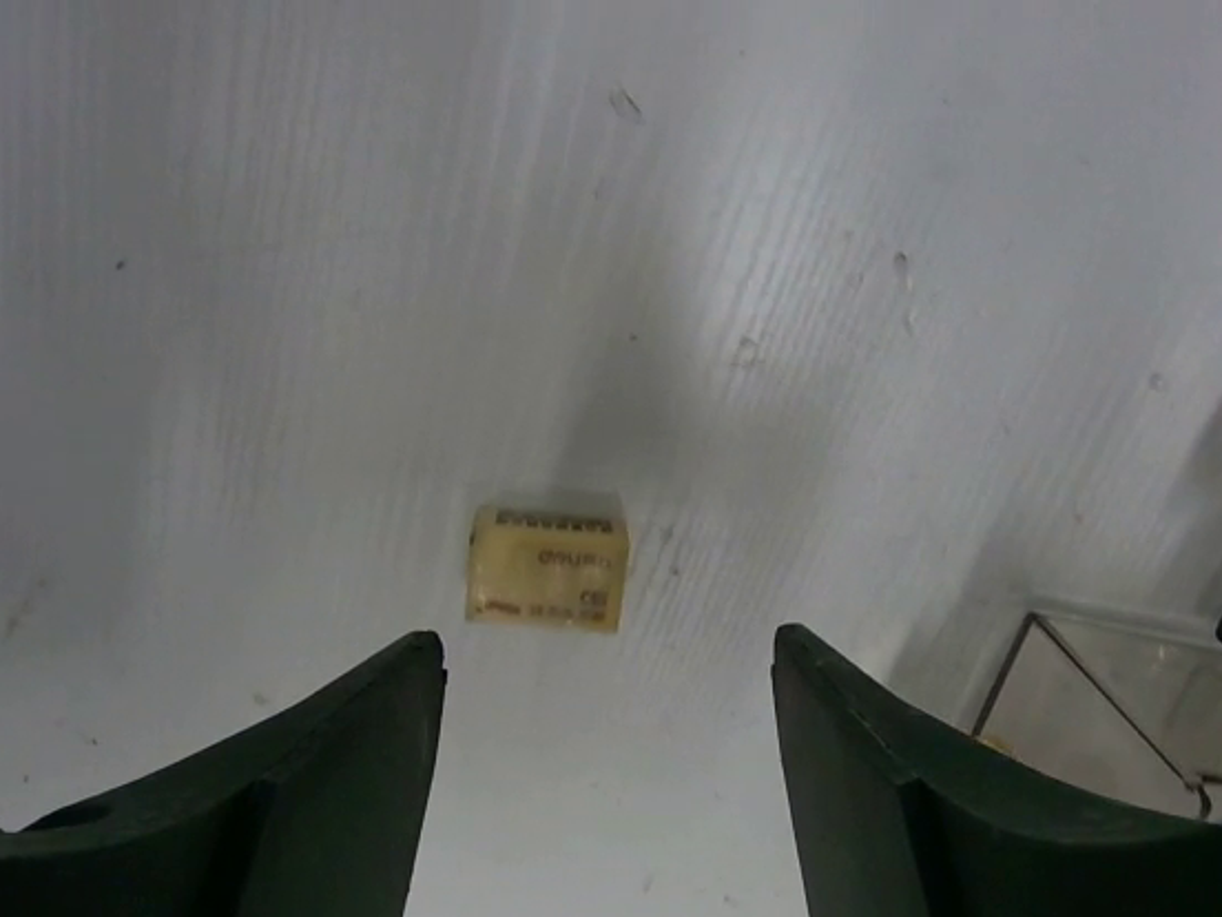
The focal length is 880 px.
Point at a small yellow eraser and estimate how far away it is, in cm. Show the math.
Location: (547, 565)
Edges: (470, 560), (625, 574)
Size in the image = sqrt((625 - 470)^2 + (574 - 560)^2) = 156 px
True size: about 3.1 cm
Distance from the camera = focal length * true size / size in the image = 880 * 3.1 / 156 = 17.5 cm
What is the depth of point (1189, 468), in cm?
19.1
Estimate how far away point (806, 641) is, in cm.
13.6
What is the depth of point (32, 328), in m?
0.164
